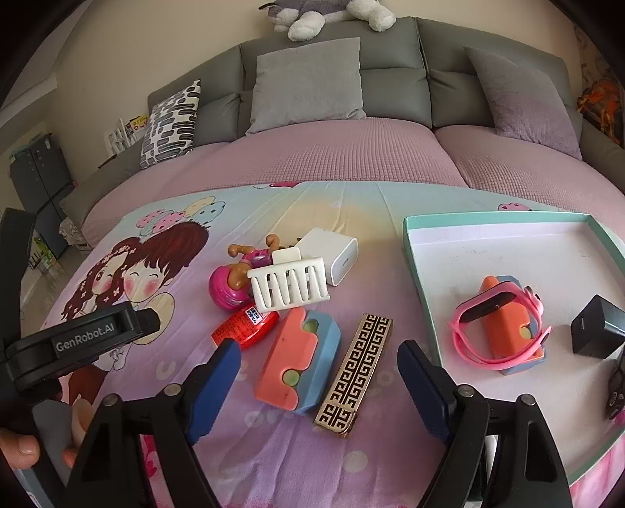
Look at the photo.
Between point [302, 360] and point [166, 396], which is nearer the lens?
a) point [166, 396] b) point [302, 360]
a
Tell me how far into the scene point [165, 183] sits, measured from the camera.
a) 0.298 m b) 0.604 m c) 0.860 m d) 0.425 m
b
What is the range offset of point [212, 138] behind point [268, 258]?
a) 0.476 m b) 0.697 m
b
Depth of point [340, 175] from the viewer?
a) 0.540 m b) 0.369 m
b
